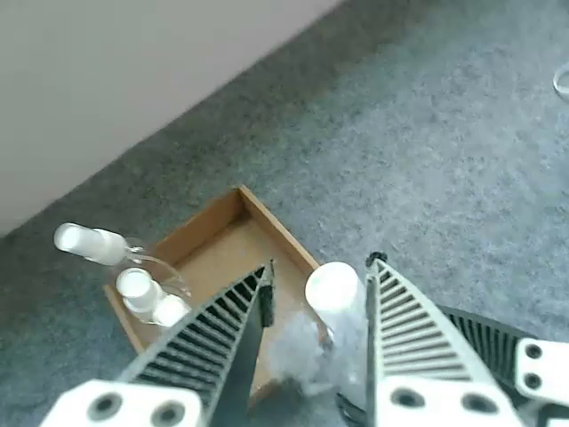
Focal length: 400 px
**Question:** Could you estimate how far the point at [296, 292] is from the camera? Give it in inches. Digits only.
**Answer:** 14.1

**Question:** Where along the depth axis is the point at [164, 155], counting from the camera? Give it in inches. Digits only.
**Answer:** 18.2

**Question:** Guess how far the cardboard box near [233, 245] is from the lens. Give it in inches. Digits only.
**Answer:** 15.4

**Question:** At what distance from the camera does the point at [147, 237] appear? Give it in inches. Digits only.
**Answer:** 16.2

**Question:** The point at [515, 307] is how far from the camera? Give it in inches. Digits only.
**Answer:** 12.8

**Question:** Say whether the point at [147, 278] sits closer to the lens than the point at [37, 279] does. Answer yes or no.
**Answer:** Yes.

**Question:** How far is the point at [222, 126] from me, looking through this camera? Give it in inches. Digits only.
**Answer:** 18.5

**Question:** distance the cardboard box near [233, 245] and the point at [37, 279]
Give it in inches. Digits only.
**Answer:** 8.0

